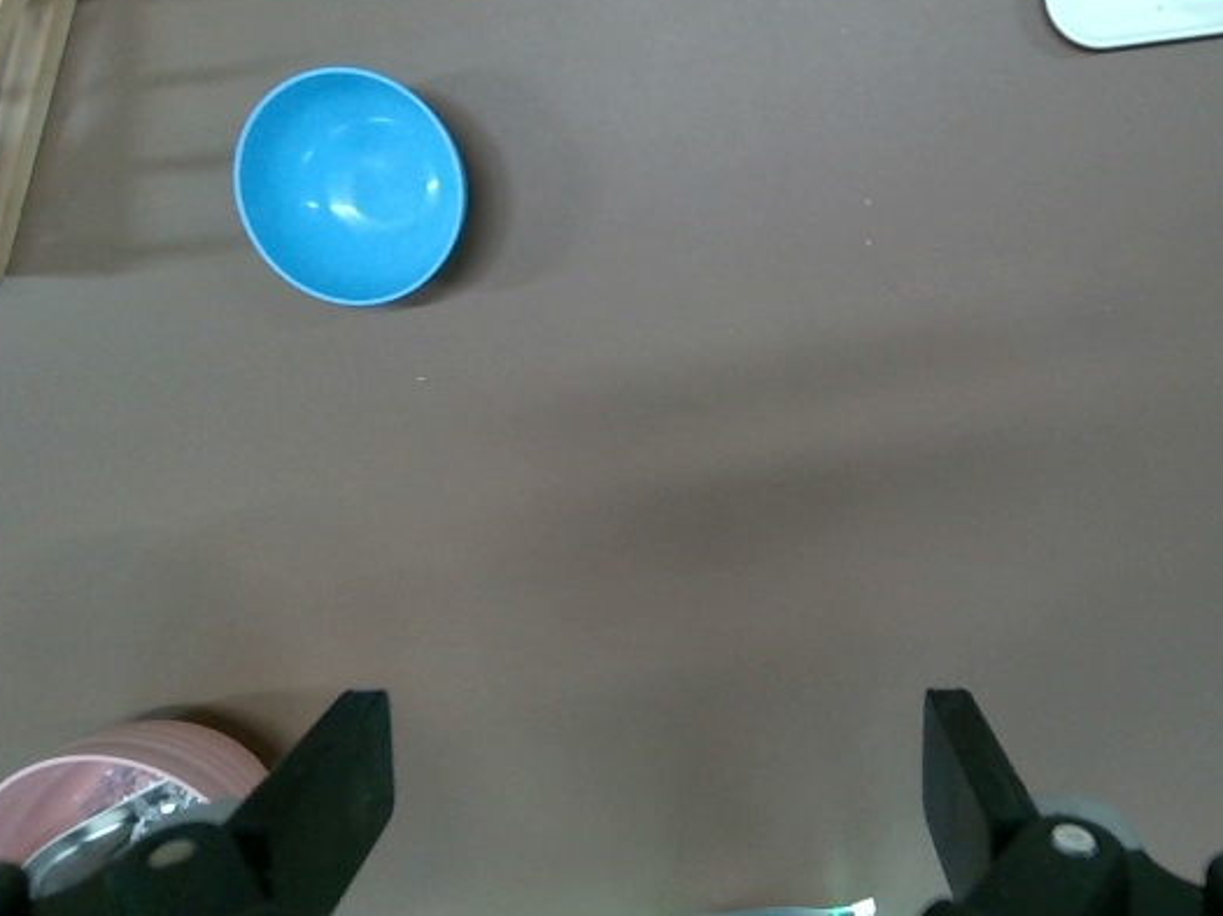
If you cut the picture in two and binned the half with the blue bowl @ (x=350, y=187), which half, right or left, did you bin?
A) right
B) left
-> B
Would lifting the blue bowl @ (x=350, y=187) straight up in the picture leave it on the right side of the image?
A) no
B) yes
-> A
